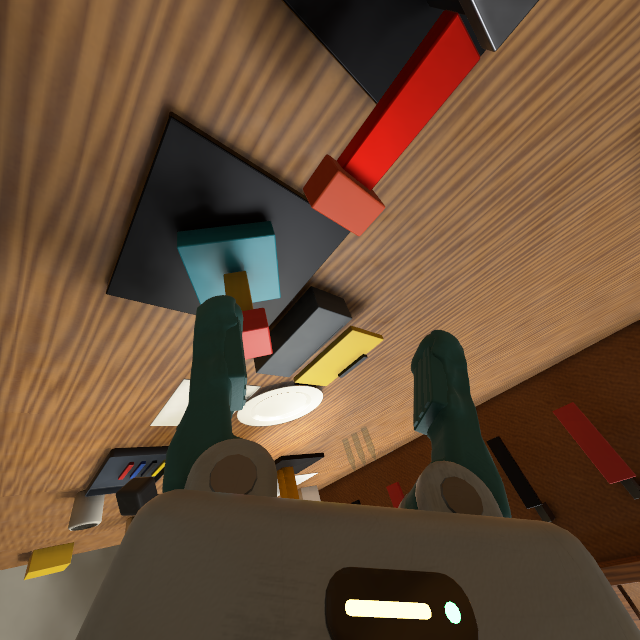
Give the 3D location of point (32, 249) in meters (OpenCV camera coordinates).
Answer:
(-0.320, -0.078, 0.325)

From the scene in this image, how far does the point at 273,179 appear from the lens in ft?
1.072

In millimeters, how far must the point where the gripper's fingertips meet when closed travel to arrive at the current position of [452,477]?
68

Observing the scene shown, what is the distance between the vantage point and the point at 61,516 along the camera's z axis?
1.035 m

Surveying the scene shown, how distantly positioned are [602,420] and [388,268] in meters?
1.269

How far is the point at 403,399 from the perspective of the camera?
1085mm

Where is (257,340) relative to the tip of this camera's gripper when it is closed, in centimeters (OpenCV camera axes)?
(-7.0, 1.6, 18.2)

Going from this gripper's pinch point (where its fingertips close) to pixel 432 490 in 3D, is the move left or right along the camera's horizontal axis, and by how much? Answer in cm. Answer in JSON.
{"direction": "right", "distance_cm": 2.0}

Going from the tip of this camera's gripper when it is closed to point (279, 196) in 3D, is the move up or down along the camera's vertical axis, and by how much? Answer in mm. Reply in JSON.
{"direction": "up", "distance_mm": 150}

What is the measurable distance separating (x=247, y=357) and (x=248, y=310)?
0.055m

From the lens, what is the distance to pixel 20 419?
55.0 centimetres

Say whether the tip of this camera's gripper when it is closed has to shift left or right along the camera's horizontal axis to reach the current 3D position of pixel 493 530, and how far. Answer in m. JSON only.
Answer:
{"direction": "right", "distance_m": 0.023}

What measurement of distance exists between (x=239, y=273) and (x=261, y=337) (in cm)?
10.0

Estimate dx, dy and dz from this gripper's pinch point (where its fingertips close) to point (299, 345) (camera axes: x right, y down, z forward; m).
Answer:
(-0.042, 0.040, 0.404)

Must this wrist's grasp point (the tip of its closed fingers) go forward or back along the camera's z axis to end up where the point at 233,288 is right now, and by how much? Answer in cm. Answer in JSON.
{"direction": "forward", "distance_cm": 21.8}

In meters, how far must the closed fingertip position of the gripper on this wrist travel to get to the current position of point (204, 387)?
0.058

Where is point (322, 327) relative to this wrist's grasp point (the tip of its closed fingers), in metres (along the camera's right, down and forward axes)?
(-0.001, 0.007, 0.381)

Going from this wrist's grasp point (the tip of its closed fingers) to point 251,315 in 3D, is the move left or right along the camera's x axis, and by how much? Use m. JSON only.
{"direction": "left", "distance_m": 0.076}

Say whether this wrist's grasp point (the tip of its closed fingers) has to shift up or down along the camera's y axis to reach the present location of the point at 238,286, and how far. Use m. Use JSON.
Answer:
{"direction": "up", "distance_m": 0.045}

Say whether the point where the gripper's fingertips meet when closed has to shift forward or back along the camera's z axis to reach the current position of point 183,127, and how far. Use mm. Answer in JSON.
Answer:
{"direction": "forward", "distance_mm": 144}
